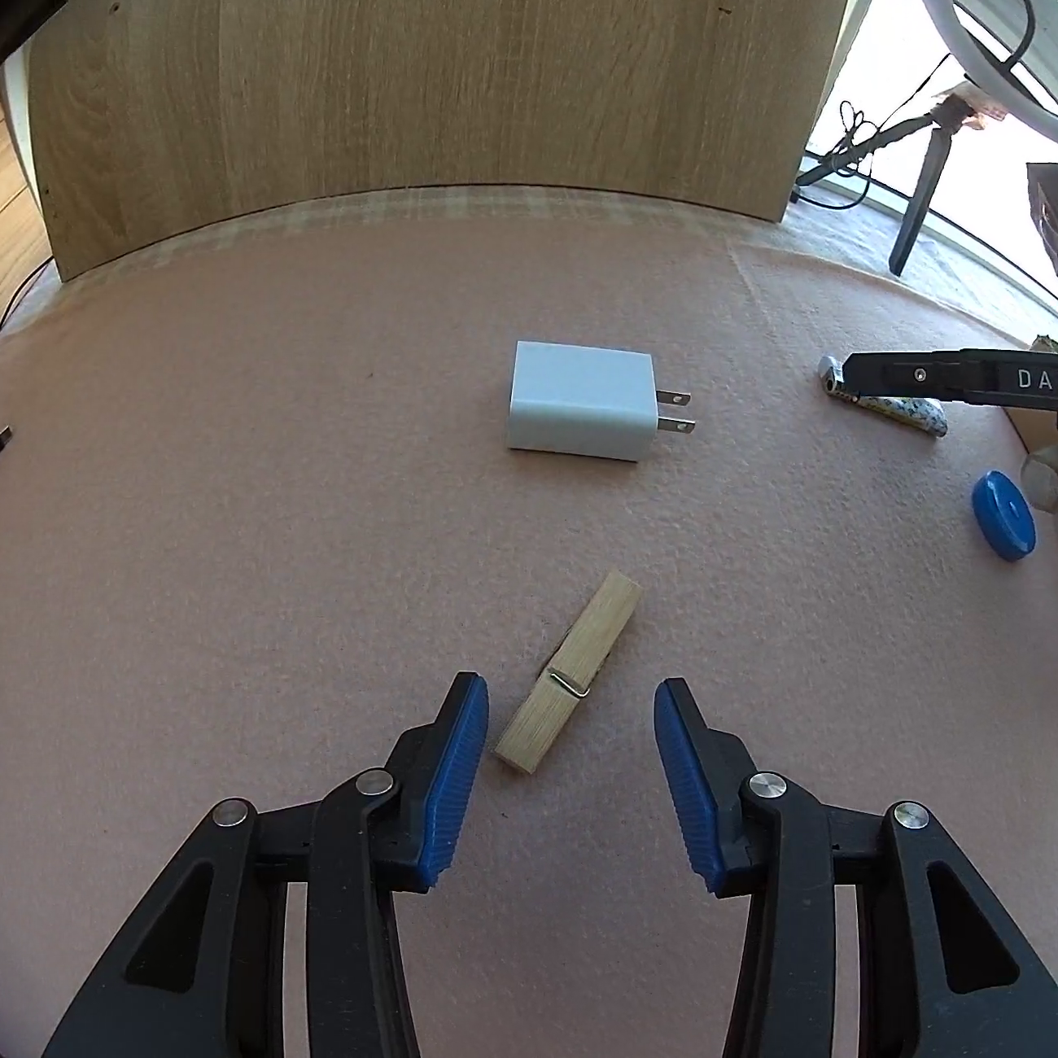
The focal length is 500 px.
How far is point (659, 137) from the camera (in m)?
0.229
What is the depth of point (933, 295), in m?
0.305
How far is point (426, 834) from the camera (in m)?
0.067
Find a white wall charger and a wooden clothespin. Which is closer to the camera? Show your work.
White wall charger: at (579, 401), depth ≈ 14.9 cm
Wooden clothespin: at (569, 675), depth ≈ 12.5 cm
Depths: 12.5 < 14.9
Closer: wooden clothespin
